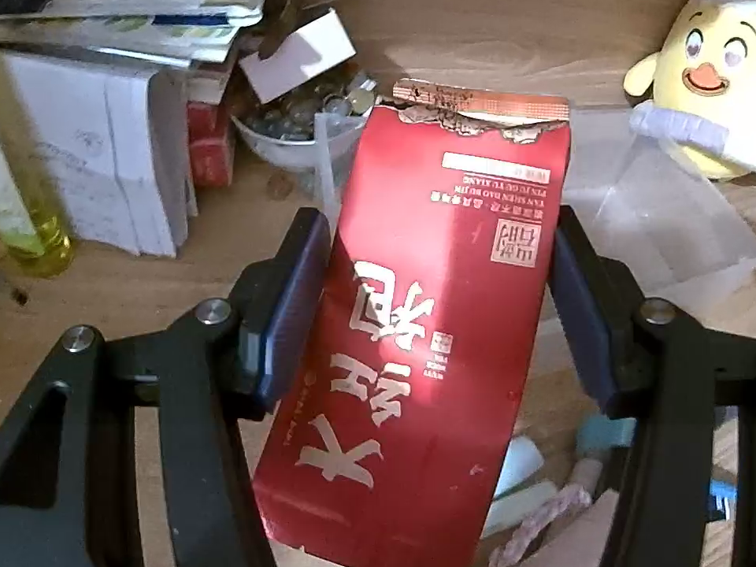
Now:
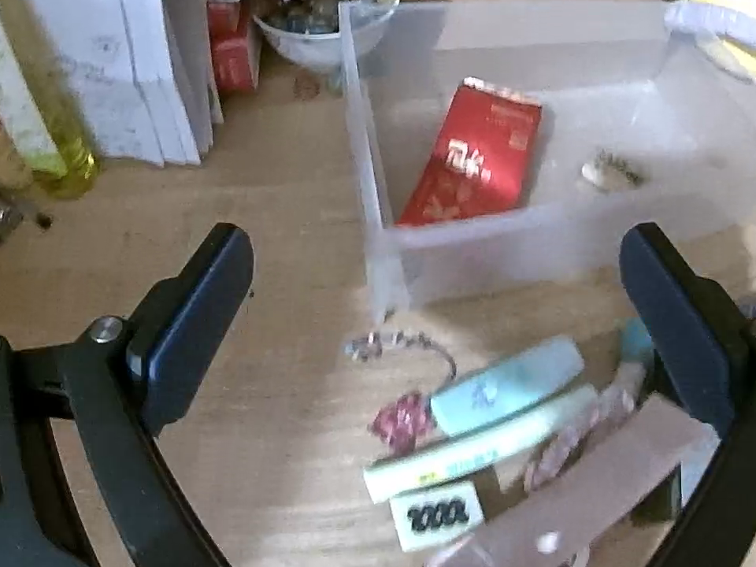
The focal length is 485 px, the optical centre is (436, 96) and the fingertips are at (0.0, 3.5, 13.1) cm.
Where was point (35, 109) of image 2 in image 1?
[16, 192]
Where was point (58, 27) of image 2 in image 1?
[42, 115]
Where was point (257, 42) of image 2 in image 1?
[233, 140]
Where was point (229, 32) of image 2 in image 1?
[207, 131]
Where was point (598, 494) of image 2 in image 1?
out of view
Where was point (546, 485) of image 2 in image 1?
out of view
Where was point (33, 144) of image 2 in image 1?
[12, 224]
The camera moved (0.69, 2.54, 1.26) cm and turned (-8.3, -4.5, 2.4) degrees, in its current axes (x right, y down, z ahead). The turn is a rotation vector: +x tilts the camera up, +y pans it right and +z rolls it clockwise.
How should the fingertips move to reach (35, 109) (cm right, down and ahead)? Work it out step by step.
Same point in image 1: (16, 192)
Lens distortion: too large to triangulate
Depth by eye ~ 19.8 cm
Right of the camera ~ -22.0 cm
Down from the camera ~ 0.7 cm
Offset = (right, down, depth) - fingertips = (-22.0, 0.7, 19.8) - (0.0, 3.5, 13.1) = (-22.0, -2.8, 6.7) cm
Between the fingers? no
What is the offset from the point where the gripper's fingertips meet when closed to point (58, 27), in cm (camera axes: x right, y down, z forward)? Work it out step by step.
Same point in image 1: (42, 115)
Lens distortion: too large to triangulate
Depth by eye ~ 19.9 cm
Right of the camera ~ -20.2 cm
Down from the camera ~ -3.7 cm
Offset = (right, down, depth) - fingertips = (-20.2, -3.7, 19.9) - (0.0, 3.5, 13.1) = (-20.2, -7.2, 6.8) cm
Between the fingers? no
